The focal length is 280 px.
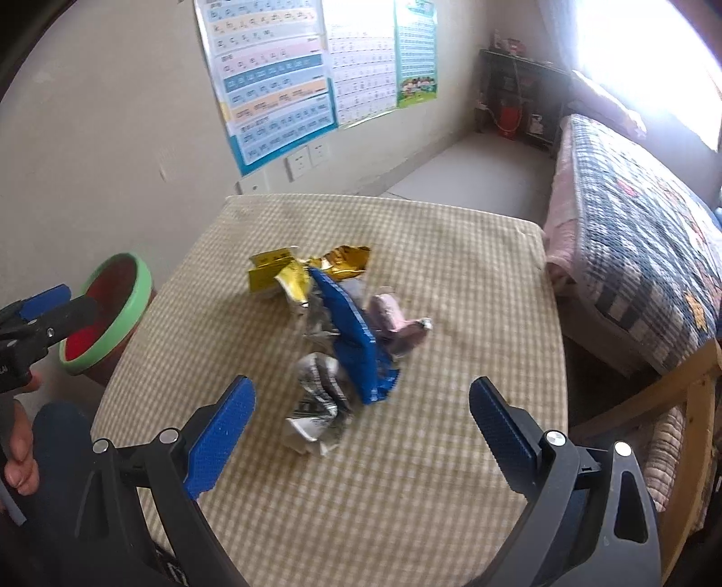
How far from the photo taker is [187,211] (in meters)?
0.570

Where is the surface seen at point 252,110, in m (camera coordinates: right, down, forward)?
(-0.286, -0.507, 0.552)

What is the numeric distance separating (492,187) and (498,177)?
5.62 inches

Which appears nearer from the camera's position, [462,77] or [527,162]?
[462,77]

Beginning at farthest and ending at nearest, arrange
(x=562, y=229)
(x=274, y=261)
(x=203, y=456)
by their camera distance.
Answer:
1. (x=562, y=229)
2. (x=274, y=261)
3. (x=203, y=456)

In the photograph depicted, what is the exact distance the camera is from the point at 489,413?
0.087m

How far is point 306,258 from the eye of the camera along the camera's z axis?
0.345m

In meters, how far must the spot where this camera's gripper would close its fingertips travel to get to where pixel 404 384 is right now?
0.124

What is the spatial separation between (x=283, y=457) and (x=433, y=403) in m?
0.140

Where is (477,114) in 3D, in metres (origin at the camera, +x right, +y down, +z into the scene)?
(0.886, -1.459, 1.620)

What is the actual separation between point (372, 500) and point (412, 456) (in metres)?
0.051

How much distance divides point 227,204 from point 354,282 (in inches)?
13.71

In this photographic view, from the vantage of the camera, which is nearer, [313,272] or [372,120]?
[313,272]

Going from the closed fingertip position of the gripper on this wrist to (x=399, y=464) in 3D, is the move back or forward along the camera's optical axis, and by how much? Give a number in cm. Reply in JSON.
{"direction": "forward", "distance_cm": 7.0}

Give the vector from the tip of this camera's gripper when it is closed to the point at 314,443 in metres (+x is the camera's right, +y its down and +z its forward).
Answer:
(-0.036, 0.067, 0.058)

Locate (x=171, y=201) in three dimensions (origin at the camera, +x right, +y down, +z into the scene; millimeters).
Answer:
(-458, -249, 519)

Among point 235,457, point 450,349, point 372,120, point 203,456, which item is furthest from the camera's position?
point 372,120

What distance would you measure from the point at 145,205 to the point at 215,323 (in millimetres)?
444

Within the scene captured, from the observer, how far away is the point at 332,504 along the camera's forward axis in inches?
7.16

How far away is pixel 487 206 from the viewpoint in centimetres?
113.5

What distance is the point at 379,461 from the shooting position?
20.3 centimetres

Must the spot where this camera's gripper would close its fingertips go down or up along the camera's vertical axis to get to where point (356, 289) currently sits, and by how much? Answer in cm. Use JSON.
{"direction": "up", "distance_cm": 5.1}

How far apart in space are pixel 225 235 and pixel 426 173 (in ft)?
4.054

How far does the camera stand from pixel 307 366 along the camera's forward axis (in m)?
0.208

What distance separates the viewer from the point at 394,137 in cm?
108.5

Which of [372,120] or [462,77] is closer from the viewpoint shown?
[372,120]

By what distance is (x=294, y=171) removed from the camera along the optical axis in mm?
787
